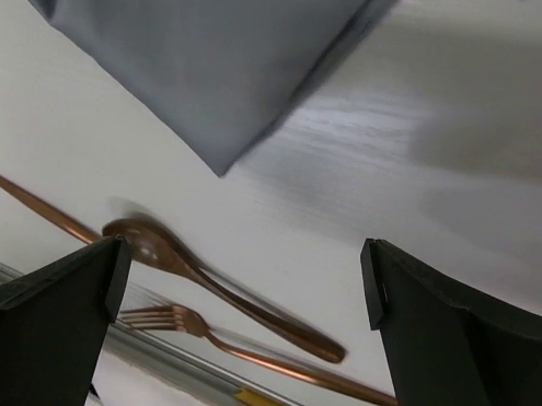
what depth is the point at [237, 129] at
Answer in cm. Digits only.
18.9
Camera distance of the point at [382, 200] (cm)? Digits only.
18.2
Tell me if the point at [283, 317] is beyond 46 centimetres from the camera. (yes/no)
no
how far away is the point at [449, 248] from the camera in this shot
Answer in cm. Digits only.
18.0
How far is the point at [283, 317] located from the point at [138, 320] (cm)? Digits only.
12.7
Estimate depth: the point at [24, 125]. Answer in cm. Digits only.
26.4
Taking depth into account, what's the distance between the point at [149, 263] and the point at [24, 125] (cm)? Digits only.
11.8
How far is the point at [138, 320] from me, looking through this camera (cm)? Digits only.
32.2
